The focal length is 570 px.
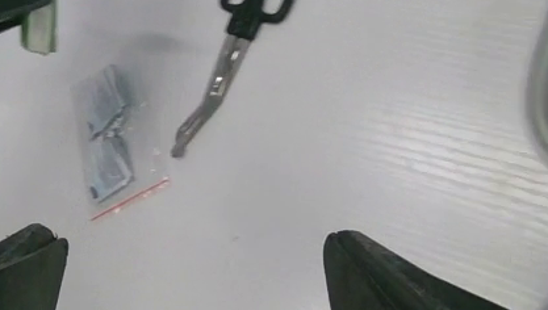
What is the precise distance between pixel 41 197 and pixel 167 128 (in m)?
0.161

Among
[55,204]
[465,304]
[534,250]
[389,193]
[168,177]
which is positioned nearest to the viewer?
[465,304]

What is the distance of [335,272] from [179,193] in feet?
0.936

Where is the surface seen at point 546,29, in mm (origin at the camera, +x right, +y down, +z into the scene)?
(99, -46, 224)

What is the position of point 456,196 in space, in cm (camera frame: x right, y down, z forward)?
(9.3, 2.2, 30.7)

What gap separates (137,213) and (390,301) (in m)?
0.351

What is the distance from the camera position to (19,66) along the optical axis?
556 millimetres

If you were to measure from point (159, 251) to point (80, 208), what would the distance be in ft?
0.329

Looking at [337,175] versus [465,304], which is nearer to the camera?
[465,304]

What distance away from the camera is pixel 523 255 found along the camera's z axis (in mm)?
286

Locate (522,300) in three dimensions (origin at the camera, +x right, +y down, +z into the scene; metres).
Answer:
(0.116, 0.069, 0.282)

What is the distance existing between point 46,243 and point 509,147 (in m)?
0.243

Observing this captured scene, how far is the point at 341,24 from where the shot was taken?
0.364 m

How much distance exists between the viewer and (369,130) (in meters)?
0.340

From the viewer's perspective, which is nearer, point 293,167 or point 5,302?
point 5,302

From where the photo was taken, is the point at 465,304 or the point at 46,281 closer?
the point at 465,304

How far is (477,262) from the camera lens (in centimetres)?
29.6

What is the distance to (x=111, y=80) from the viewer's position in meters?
0.456

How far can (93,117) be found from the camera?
46.1 centimetres

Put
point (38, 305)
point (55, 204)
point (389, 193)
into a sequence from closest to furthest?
point (38, 305), point (389, 193), point (55, 204)

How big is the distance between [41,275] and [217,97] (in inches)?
11.41

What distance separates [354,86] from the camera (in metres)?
0.351

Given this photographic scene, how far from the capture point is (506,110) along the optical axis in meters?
0.303
